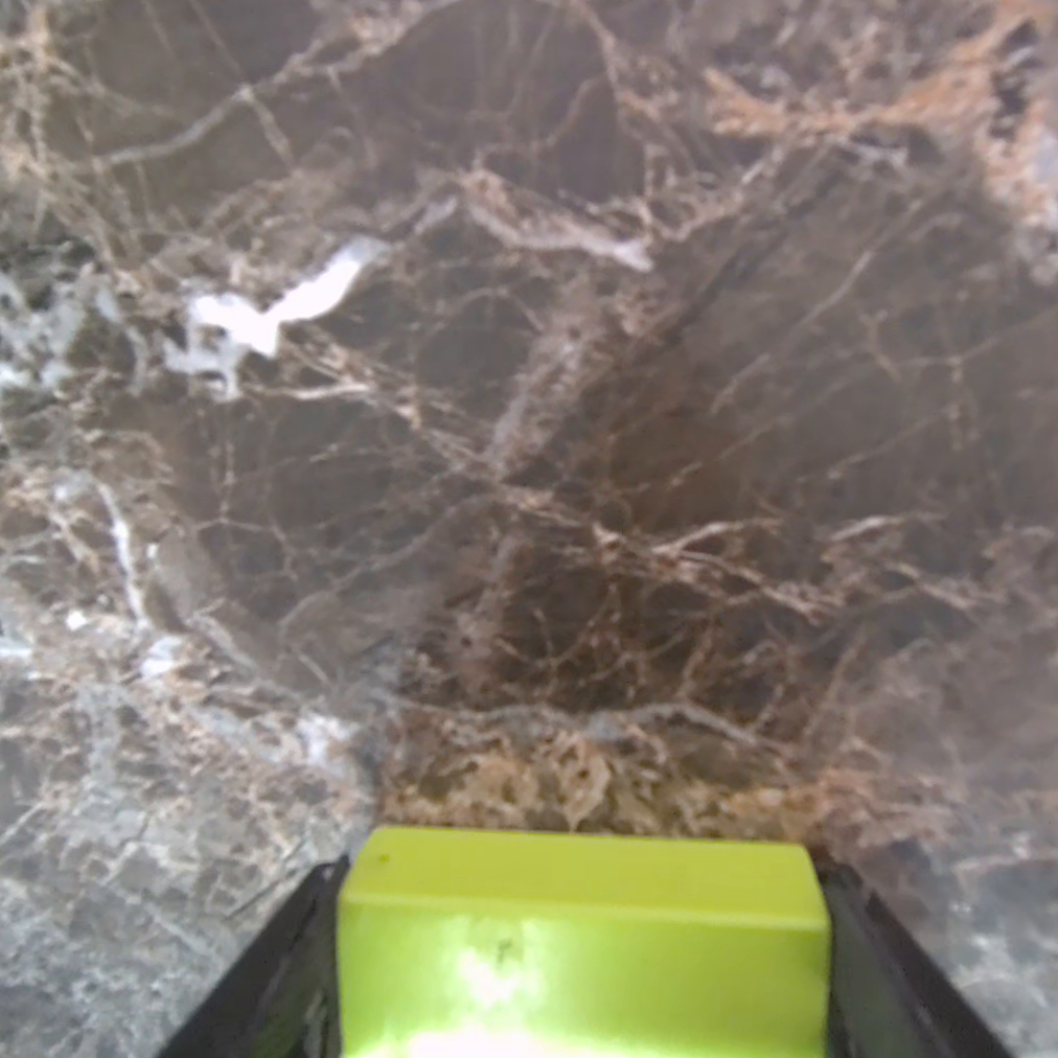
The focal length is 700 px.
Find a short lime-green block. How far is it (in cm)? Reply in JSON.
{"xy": [575, 980], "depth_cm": 8.1}
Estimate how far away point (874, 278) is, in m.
0.09
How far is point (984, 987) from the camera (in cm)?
9.8
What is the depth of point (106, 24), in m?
0.09
